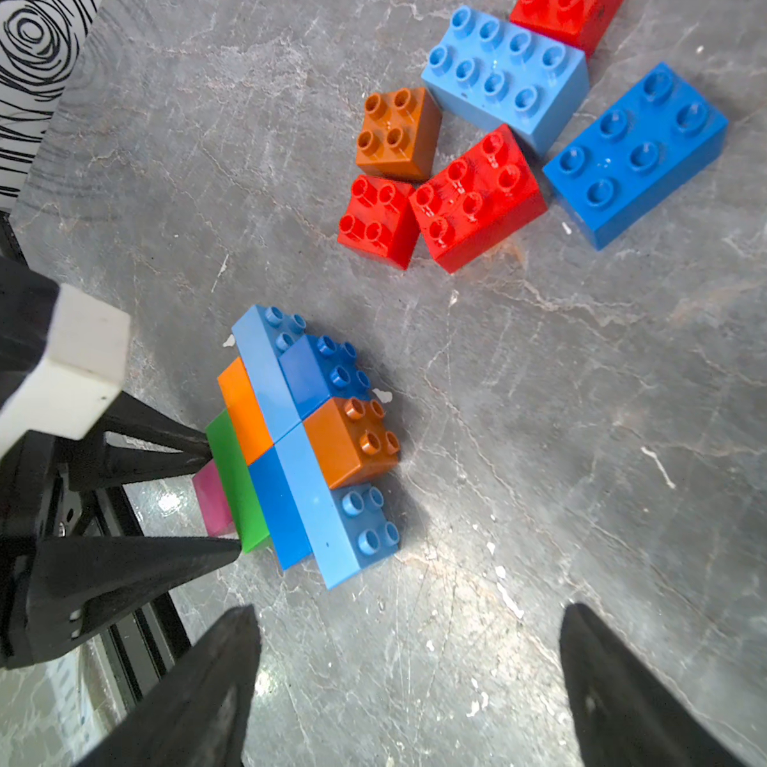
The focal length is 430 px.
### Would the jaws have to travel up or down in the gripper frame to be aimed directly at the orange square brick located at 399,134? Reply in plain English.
In the gripper's own frame, pointing straight at the orange square brick located at 399,134 requires the gripper to move up.

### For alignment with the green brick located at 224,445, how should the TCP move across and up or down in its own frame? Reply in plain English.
The in-plane displacement from the gripper axis to the green brick located at 224,445 amounts to 9.2 centimetres left and 3.4 centimetres down.

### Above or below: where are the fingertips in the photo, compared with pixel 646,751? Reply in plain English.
The fingertips appear above pixel 646,751 in the photo.

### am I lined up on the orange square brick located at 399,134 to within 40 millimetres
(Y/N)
N

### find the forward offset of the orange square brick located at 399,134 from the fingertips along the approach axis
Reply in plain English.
In the pointing direction, the distance still to close between the jaws and the orange square brick located at 399,134 is 15.6 centimetres.

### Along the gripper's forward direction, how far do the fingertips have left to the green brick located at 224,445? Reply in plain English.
The approach-axis offset between the TCP and the green brick located at 224,445 is 11.5 centimetres.

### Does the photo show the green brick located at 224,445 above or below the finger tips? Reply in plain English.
The green brick located at 224,445 appears above the finger tips in the photo.

